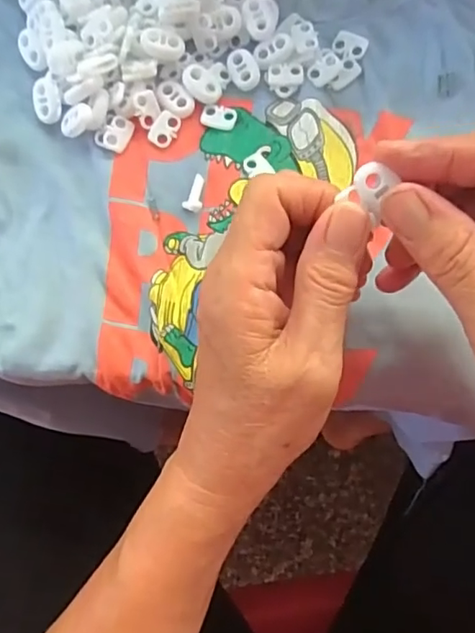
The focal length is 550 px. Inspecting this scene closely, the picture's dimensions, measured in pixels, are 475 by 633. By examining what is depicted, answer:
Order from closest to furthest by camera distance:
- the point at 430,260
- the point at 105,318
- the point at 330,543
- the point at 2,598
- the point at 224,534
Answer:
the point at 430,260
the point at 224,534
the point at 105,318
the point at 2,598
the point at 330,543

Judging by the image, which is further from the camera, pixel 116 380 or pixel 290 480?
pixel 290 480

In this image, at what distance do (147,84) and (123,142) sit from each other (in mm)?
34

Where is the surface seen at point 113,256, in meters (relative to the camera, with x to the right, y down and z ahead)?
(-0.063, -0.030, 0.280)

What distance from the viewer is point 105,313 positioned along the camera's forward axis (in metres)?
0.27

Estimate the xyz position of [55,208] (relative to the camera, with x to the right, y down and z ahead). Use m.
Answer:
(-0.093, -0.055, 0.283)

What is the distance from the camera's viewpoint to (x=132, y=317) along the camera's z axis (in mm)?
277

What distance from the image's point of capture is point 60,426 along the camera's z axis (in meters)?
0.33

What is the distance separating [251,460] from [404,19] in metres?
0.24

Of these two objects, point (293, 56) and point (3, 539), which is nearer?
point (293, 56)

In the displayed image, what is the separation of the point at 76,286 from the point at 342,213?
144 mm

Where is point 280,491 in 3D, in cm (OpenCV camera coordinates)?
(6.0, 24.6, 78.1)

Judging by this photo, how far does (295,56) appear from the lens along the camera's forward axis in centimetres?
28.9

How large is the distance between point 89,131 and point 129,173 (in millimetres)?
30

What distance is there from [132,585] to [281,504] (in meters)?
0.58

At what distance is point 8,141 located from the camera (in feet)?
0.95

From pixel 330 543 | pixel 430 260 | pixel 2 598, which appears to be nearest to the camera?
pixel 430 260

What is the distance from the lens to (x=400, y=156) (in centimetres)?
19.3

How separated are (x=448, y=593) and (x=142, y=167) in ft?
1.07

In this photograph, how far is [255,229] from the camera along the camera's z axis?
7.99 inches

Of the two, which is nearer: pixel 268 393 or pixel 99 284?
pixel 268 393

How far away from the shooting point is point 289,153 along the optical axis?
288 mm

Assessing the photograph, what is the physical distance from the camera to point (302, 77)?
0.29 metres
